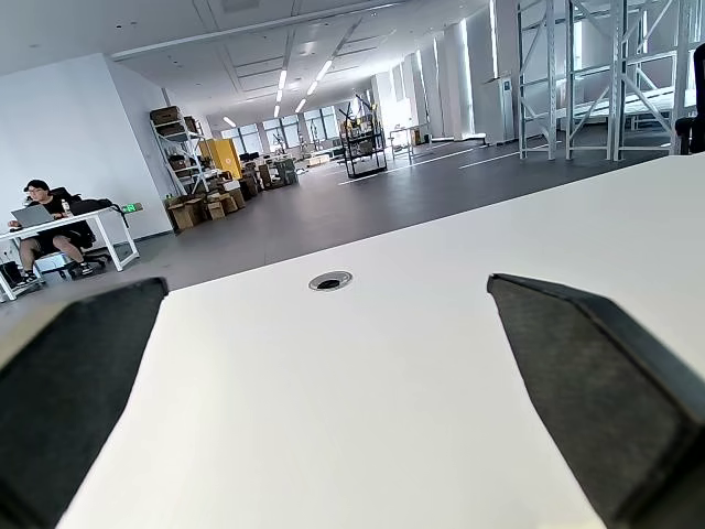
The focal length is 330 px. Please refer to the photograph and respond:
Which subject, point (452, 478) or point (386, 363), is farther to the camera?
point (386, 363)

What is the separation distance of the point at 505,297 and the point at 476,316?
224 mm

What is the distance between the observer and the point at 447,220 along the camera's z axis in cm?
59.8

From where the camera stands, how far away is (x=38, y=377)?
2.09 inches

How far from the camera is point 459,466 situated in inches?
6.77

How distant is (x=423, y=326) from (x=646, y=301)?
17.5 cm

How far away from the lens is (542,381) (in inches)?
2.84

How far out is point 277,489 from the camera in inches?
7.11

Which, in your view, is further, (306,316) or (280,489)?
(306,316)

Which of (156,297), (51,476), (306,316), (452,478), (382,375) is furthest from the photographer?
(306,316)

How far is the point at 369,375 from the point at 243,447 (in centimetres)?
9.7

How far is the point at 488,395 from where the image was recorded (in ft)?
0.693

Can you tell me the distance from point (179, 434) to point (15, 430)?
0.217 meters

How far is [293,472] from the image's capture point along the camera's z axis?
189mm

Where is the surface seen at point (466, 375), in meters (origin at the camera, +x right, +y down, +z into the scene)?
(0.080, 0.067, 0.231)

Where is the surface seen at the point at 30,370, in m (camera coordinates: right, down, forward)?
(-0.050, 0.014, 0.052)

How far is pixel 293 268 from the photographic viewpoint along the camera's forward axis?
0.522m

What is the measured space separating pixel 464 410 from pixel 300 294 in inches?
10.32

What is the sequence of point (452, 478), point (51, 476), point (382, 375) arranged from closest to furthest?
point (51, 476) → point (452, 478) → point (382, 375)

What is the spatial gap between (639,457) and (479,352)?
0.215 metres

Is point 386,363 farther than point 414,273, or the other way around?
point 414,273

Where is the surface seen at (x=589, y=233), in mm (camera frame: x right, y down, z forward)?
(295, -57, 413)

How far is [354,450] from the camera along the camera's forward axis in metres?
0.194
